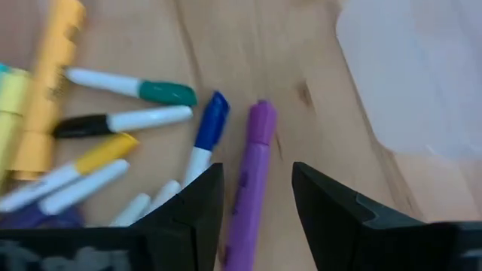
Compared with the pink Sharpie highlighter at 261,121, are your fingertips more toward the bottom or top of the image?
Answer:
Bottom.
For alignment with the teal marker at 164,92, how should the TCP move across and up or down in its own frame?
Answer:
5.8 cm left / 2.5 cm up.
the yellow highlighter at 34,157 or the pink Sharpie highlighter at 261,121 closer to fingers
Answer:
The pink Sharpie highlighter.
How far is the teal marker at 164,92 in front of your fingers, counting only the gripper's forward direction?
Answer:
6.0 cm.
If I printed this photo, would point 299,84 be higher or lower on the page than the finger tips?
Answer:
Higher.
